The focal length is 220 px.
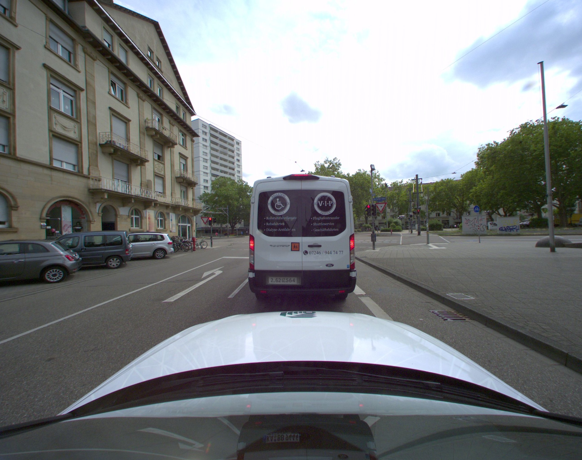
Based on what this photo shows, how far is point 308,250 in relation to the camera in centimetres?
392

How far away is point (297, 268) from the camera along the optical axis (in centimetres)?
384

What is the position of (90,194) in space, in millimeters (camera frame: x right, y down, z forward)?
(-14524, -2404, 15433)

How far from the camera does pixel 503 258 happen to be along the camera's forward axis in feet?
26.7

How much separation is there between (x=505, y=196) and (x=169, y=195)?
190ft

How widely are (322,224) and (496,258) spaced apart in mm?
8196

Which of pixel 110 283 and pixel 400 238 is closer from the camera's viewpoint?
pixel 110 283

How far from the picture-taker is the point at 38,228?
12.3 m

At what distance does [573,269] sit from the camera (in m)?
5.80

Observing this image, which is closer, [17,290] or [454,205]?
[17,290]

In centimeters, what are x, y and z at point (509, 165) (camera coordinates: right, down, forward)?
(4419, -1284, 4489)

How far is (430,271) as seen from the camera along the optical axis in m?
6.60

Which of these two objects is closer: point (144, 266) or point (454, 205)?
point (144, 266)

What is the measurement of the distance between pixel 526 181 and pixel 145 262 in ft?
192

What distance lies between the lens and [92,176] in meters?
15.7

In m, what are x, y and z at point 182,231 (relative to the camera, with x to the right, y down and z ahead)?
(-15.95, 0.40, 30.86)

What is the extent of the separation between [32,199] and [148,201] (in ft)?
28.2

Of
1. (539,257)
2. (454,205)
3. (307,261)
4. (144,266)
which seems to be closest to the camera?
(307,261)

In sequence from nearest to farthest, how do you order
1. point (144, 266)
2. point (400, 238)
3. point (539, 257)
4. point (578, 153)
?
point (539, 257) < point (144, 266) < point (400, 238) < point (578, 153)

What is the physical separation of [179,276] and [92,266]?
650cm

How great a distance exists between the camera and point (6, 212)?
437 inches

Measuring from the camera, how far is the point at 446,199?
7067 cm

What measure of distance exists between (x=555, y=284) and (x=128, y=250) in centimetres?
1505
